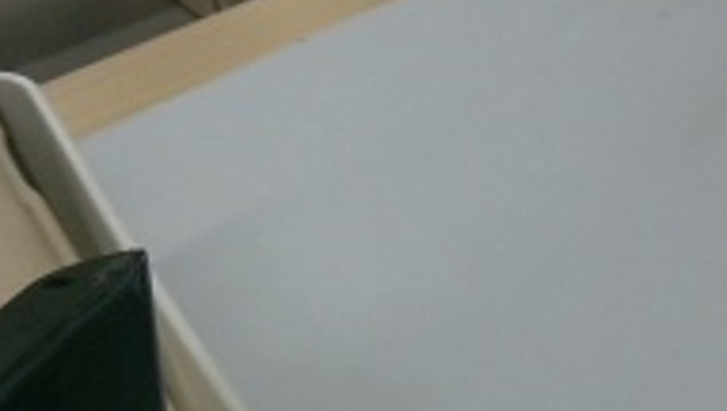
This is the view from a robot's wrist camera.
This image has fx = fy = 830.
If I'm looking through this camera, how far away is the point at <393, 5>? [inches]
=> 18.5 in
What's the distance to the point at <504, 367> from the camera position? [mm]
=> 273 mm
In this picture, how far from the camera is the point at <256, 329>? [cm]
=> 29.9 cm
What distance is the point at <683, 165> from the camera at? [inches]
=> 13.5 in
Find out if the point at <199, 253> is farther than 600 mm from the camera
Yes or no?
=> no
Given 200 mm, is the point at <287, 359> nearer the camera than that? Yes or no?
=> no
